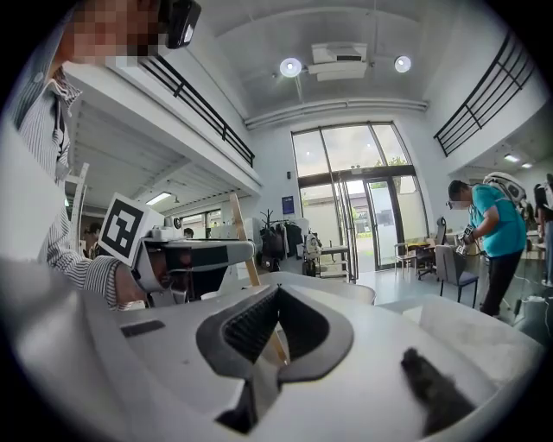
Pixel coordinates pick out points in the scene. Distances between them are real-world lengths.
> how far is it the spot at pixel (266, 121) to the spot at pixel (225, 104)
Roughly is fine.
1.3 metres
> Give me the range from the camera to the spot at pixel (225, 104). Roughly is fine.
2.7 metres
> The spot at pixel (386, 279) is how far from the camera? Roughly is fine.
2.3 metres
